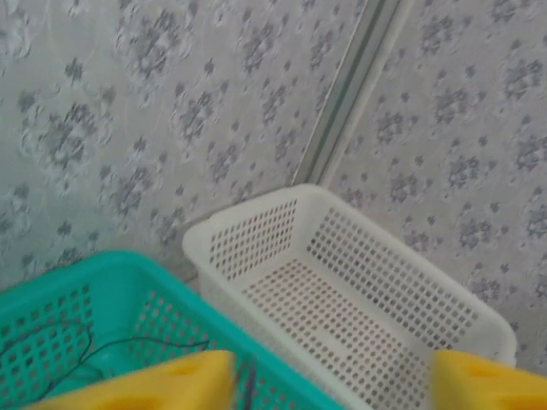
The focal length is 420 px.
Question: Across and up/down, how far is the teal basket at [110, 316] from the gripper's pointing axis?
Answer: 0.202 m to the left, 0.175 m down.

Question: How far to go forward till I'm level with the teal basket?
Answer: ~0.232 m.

